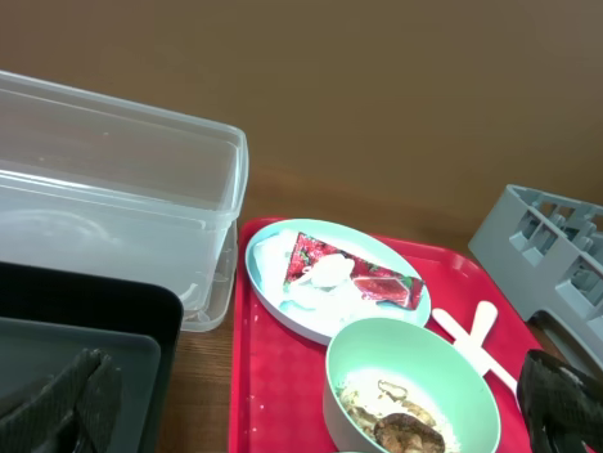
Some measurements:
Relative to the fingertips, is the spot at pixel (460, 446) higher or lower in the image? lower
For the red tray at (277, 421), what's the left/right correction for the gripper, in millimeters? 27mm to the left
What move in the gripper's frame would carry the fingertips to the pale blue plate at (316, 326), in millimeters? 2mm to the left, 158mm down, 205mm forward
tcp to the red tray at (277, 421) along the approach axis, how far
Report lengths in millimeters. 118mm
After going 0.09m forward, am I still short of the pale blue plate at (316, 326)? yes
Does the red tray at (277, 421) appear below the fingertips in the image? yes
